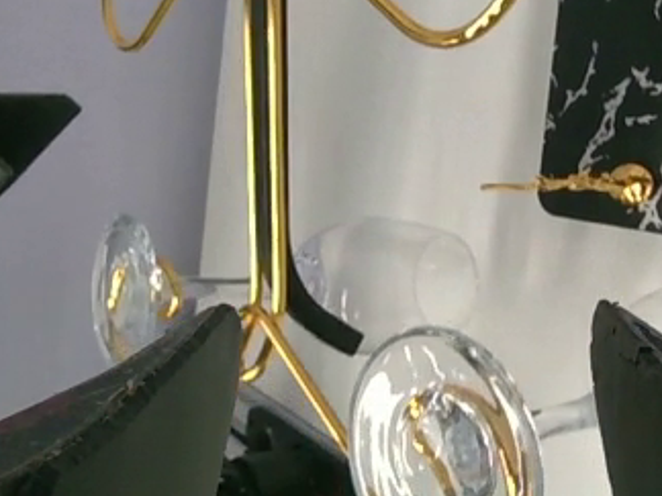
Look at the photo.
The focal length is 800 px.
Pixel 456,143 appears at a camera distance of 568 mm.
Going straight from pixel 532,68 to pixel 182,219 covers 536 mm.
Along the optical axis, pixel 29,378 lies beyond pixel 532,160 by 386 mm.
As the crow flies, pixel 456,143 to pixel 29,378 is 562 mm.
The picture puts pixel 552,21 at a depth of 494 mm.
Pixel 334,327 has a depth from the camera of 307 mm.
From the lens, pixel 532,68 is about 508 mm away.
Straight-line distance, pixel 532,160 to pixel 334,327: 255 mm.
